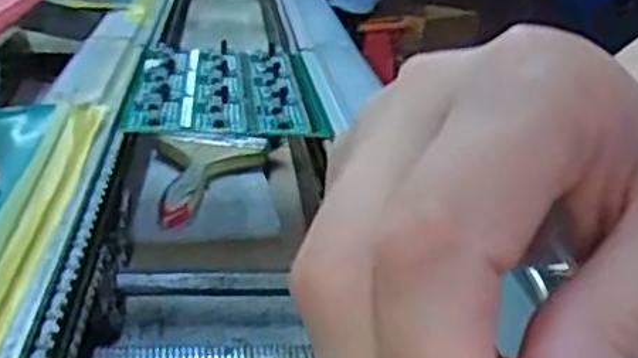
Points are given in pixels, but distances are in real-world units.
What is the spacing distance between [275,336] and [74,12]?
42.7 cm

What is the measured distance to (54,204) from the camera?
347 millimetres

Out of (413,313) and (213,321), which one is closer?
(413,313)

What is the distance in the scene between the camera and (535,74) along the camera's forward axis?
136 millimetres

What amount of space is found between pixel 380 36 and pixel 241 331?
7.000 ft

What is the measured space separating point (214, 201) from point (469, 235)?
505mm

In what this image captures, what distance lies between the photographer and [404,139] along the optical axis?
0.470 ft

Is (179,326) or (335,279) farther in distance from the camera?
(179,326)

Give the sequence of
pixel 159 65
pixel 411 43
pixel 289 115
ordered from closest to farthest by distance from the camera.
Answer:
pixel 289 115 < pixel 159 65 < pixel 411 43

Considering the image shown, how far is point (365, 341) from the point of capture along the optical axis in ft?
0.42

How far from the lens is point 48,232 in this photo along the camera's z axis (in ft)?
1.06

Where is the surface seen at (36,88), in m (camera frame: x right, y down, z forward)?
(-0.285, -0.091, 0.829)

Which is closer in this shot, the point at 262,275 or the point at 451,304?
the point at 451,304

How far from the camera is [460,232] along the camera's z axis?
0.12m

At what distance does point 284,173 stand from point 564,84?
596mm

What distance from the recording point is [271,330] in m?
0.48

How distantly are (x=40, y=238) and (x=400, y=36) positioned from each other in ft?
7.84

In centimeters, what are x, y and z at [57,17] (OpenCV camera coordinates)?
(-23.8, -14.7, 75.2)

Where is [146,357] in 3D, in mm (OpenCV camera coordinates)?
(-79, 82, 378)

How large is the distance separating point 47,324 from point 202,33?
102.6cm

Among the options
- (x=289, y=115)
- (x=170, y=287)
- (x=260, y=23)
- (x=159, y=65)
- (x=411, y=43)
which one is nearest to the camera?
(x=170, y=287)

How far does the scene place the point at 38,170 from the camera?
14.32 inches

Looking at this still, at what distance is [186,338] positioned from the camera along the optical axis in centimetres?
46.9
